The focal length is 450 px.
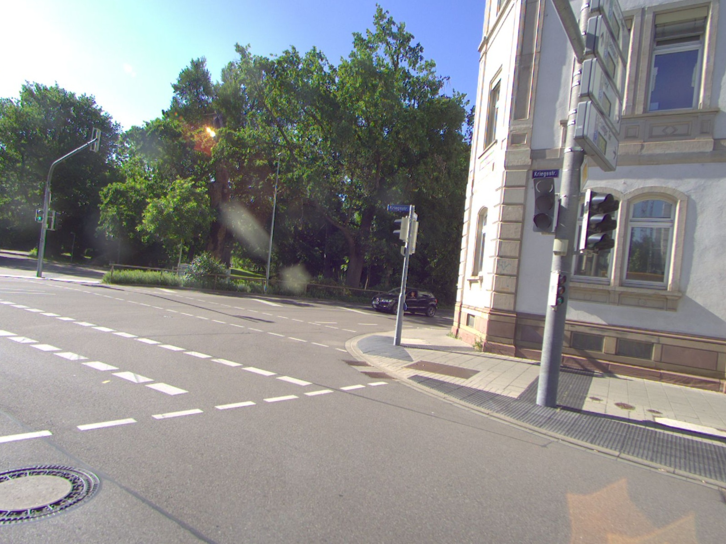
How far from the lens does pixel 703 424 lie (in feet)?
21.6

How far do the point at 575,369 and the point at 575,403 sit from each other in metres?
3.22

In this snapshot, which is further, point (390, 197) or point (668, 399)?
point (390, 197)

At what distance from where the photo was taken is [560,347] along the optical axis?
22.2 feet

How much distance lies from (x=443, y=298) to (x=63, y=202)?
42835mm

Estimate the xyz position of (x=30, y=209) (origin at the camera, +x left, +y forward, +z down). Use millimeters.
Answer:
(36766, 48361, -6678)

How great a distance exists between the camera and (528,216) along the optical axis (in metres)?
11.1

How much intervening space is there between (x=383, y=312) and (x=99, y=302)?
1434cm

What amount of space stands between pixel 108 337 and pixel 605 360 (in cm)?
1022

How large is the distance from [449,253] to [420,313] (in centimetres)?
1540

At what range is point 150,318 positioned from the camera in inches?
437

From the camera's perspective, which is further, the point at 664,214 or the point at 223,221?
the point at 223,221

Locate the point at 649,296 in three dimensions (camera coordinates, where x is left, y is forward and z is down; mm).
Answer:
(-6080, 9743, 507)

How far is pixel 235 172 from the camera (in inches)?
1594

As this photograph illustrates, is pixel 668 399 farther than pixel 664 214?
No

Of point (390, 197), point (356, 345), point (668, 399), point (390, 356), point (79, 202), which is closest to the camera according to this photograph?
point (668, 399)

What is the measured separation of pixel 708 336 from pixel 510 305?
3849 millimetres

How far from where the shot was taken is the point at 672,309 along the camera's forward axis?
31.2 ft

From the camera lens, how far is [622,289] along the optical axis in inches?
390

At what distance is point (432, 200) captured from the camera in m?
30.2

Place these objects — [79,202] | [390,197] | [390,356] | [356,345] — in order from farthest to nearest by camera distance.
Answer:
[79,202], [390,197], [356,345], [390,356]

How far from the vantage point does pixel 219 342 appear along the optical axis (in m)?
8.90

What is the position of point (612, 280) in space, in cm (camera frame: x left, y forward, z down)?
(-555, 1018, 19)
